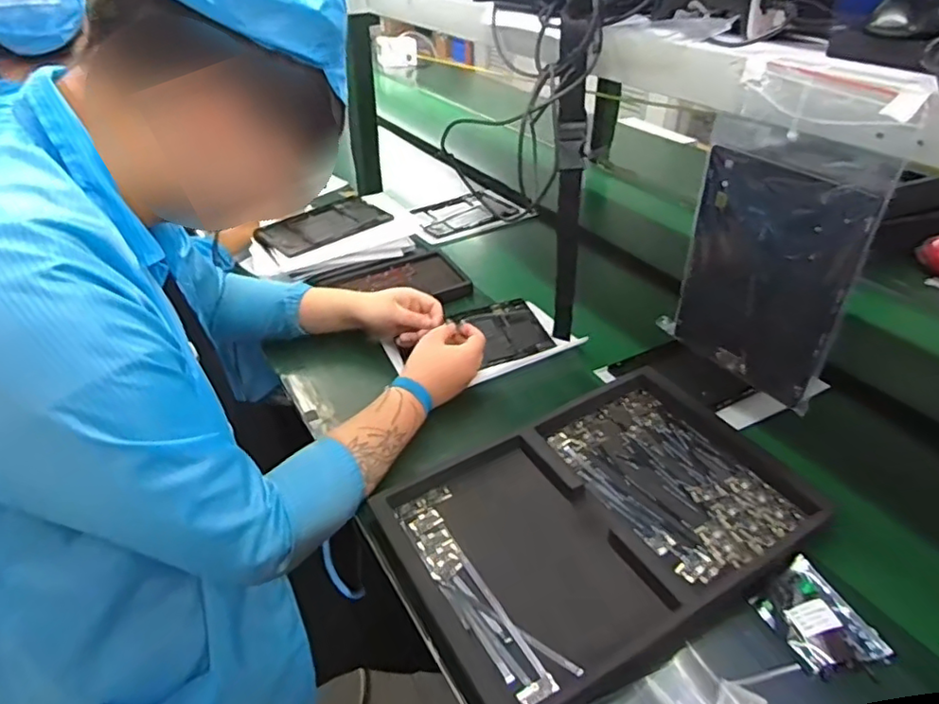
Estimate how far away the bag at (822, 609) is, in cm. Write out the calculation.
Endpoints: (793, 560), (889, 663)
True span ~ 13.7 cm
Span in pixels = sqrt((889 - 793)**2 + (663 - 560)**2) = 141 px
Focal length ~ 600 px
Depth = focal length * true span / span in pixels = 600 * 13.7 / 141 = 58.3 cm
